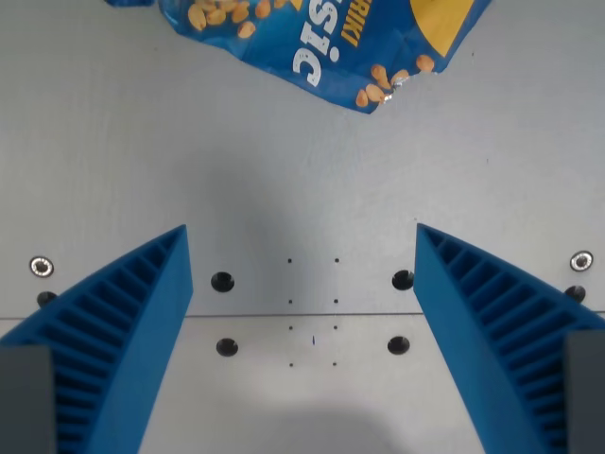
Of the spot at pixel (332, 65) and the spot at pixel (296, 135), the spot at pixel (296, 135) is lower.
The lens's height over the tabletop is thirty-nine centimetres.
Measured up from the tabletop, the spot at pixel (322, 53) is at two centimetres.
